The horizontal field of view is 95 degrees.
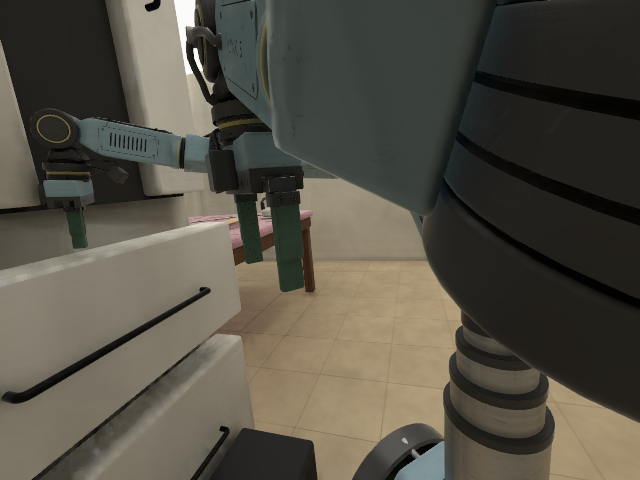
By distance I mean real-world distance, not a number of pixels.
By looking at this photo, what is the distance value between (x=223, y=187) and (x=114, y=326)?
1.843 ft

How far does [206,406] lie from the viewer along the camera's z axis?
925mm

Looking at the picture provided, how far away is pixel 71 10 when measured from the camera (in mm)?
682

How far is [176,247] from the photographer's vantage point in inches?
31.50

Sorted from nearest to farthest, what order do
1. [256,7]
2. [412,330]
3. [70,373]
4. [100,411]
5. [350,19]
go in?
1. [350,19]
2. [256,7]
3. [70,373]
4. [100,411]
5. [412,330]

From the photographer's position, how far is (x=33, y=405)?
493mm

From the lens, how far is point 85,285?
22.67 inches

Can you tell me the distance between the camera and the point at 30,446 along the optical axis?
19.21 inches

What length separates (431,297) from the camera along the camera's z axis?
8.050 feet

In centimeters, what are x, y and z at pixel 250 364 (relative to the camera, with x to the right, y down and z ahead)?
(-41.4, 74.1, 174.7)

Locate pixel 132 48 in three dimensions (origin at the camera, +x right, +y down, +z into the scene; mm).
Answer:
(-491, -502, 769)

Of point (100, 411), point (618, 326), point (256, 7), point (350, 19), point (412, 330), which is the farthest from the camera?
point (412, 330)

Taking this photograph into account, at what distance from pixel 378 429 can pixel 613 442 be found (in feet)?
2.78

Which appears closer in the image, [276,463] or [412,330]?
[276,463]

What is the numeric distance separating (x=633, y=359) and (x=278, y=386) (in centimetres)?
168.7

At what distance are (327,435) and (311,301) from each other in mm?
1407

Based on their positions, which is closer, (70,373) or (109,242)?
(70,373)

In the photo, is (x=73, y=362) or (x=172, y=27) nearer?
(x=73, y=362)

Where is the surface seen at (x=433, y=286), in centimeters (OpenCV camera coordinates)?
(103.8, 42.5, 268.4)

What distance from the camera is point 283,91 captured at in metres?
0.10

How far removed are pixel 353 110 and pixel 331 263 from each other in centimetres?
365.8

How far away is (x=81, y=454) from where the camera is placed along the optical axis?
65.4cm

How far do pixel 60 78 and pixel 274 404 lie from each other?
142.4cm
